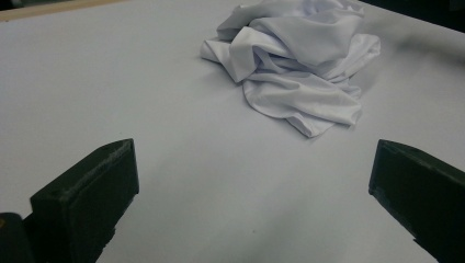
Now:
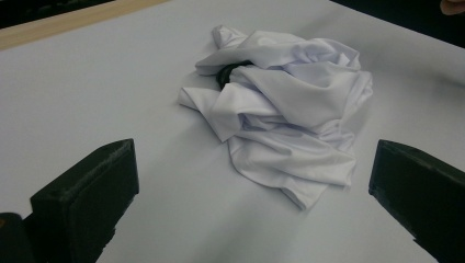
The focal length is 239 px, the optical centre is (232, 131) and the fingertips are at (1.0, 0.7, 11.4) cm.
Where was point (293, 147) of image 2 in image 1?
[301, 83]
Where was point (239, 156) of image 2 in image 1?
[252, 93]
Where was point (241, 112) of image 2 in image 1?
[256, 45]
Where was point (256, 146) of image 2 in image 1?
[267, 85]
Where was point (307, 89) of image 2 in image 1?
[314, 26]
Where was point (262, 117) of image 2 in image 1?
[275, 58]
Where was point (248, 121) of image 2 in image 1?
[262, 63]
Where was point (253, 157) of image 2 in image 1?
[265, 92]
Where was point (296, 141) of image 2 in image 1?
[305, 81]
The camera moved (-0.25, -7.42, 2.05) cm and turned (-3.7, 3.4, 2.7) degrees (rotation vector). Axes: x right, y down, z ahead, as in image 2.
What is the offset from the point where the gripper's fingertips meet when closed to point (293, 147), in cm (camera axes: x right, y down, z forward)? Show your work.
In image 1: (301, 83)
Lens distortion: small
With the camera's turn undone = (301, 83) rotated by (3.7, -3.4, -2.7) degrees = (284, 65)
Disparity in y = 65 − 147 = -82 px
Pixels from centre = 65 − 131 = -66 px
Depth = (focal length × move down − pixels from centre × move ahead) / disparity = (239 × (-7.42) − (-66) × 2.05) / (-82) = (-1773.38 − (-135.3)) / (-82) = -1638.08 / (-82) = 20.0 cm
Right of the camera = (x − centre x) × depth / focal length = (293 − 232) × 20.0 / 239 = 5.1 cm
Down from the camera = (y − centre y) × depth / focal length = (147 − 131) × 20.0 / 239 = 1.3 cm
Offset = (right, down, depth) − fingertips = (5.1, 1.3, 20.0) − (1.0, 0.7, 11.4) = (4.1, 0.6, 8.6) cm
If I closed now, would that point be between the fingertips? no
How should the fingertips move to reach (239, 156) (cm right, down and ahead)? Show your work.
In image 1: (252, 93)
Lens distortion: small
With the camera's turn undone = (252, 93) rotated by (3.7, -3.4, -2.7) degrees = (236, 77)
Disparity in y = 77 − 156 = -79 px
Pixels from centre = 77 − 131 = -54 px
Depth = (focal length × move down − pixels from centre × move ahead) / disparity = (239 × (-7.42) − (-54) × 2.05) / (-79) = (-1773.38 − (-110.7)) / (-79) = -1662.68 / (-79) = 21.0 cm
Right of the camera = (x − centre x) × depth / focal length = (239 − 232) × 21.0 / 239 = 0.6 cm
Down from the camera = (y − centre y) × depth / focal length = (156 − 131) × 21.0 / 239 = 2.2 cm
Offset = (right, down, depth) − fingertips = (0.6, 2.2, 21.0) − (1.0, 0.7, 11.4) = (-0.4, 1.5, 9.6) cm
If I closed now, would that point be between the fingertips? no
